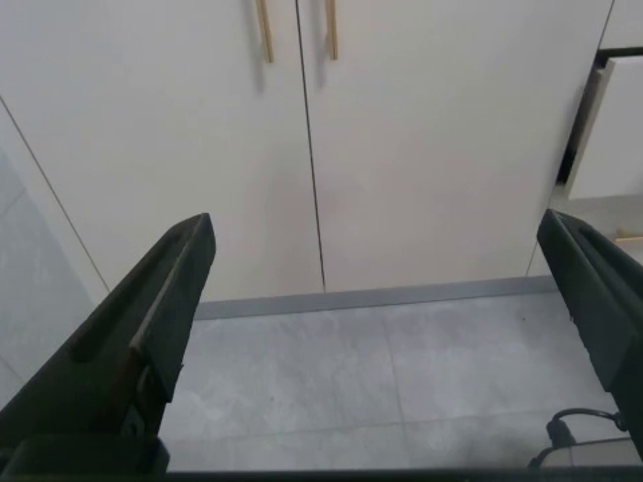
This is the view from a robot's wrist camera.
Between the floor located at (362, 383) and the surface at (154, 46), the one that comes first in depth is the surface at (154, 46).
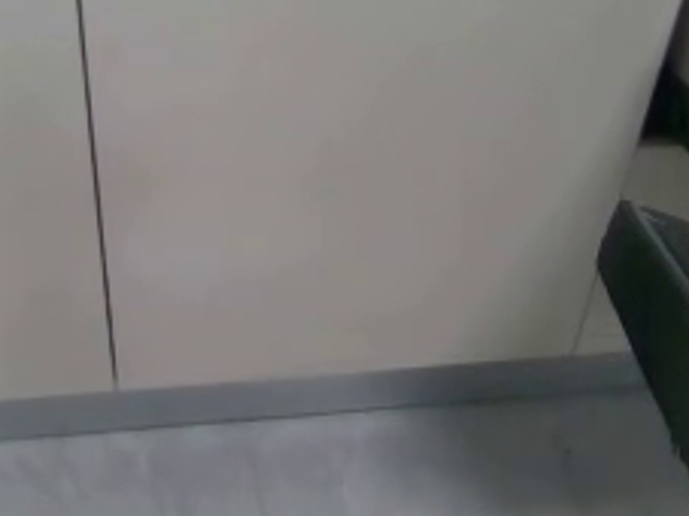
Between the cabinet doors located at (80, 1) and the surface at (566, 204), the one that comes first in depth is the cabinet doors located at (80, 1).
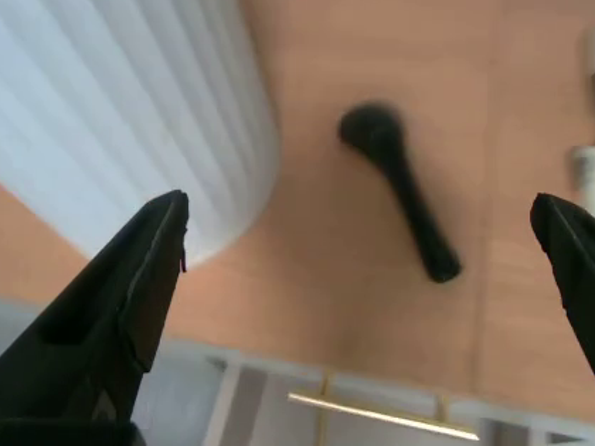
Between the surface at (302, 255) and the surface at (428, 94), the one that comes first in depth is the surface at (302, 255).
